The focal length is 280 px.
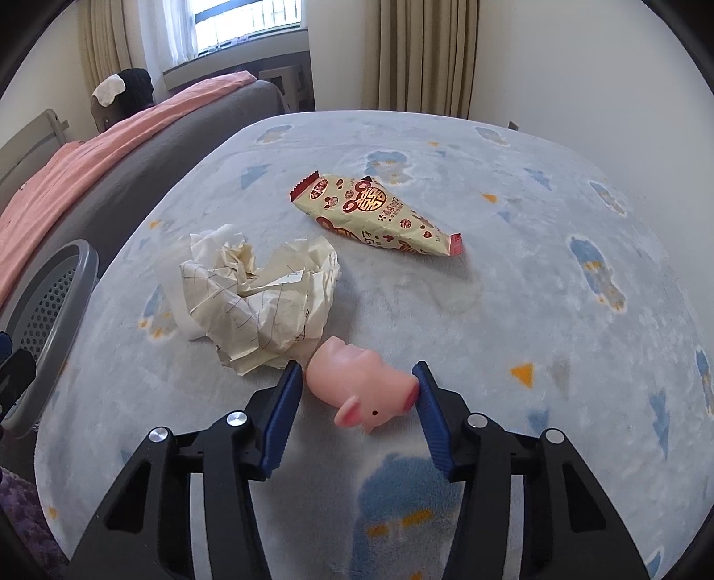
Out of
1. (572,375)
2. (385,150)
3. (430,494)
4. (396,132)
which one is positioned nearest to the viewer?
(430,494)

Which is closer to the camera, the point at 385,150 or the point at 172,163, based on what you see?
the point at 385,150

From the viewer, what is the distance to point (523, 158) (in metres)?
0.299

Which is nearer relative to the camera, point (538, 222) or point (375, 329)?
point (375, 329)

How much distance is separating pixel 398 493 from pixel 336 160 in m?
0.297

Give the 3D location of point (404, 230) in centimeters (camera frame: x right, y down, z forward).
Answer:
(2.9, -4.1, 16.1)

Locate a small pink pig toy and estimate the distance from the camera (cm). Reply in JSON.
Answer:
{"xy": [357, 388], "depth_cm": 10.1}

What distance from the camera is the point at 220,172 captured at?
10.90 inches

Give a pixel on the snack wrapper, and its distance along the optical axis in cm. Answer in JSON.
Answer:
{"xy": [375, 214], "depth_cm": 16.9}

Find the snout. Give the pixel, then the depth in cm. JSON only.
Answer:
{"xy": [411, 394], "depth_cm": 10.2}

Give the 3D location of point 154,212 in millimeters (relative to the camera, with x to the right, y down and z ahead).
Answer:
(-234, -99, 239)

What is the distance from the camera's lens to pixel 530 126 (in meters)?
0.741

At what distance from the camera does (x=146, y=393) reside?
0.393 ft

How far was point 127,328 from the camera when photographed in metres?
0.147

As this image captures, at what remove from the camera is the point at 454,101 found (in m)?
1.314

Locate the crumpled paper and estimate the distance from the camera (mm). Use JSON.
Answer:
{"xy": [263, 295], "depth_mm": 113}

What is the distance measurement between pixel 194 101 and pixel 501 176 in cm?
80.6

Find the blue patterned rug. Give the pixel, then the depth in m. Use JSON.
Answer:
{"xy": [491, 312], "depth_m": 0.149}

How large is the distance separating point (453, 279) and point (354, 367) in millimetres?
95

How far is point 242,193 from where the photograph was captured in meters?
0.239

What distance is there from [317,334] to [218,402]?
0.065 m

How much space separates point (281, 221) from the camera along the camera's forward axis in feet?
0.676
